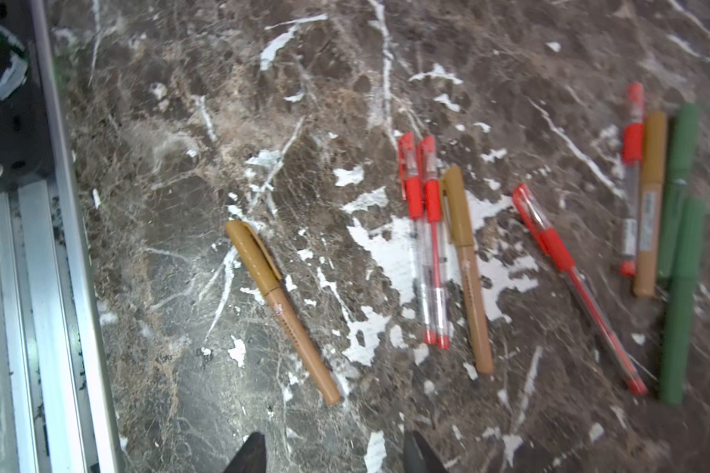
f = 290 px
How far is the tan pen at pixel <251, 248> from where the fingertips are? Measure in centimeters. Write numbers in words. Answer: Fourteen centimetres
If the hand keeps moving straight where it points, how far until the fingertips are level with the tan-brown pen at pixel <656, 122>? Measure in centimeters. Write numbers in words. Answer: Eighteen centimetres
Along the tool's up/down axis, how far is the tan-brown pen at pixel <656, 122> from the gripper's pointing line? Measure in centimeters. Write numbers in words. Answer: Up eight centimetres
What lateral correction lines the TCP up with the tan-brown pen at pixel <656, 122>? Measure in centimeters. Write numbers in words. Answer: Right twenty-four centimetres
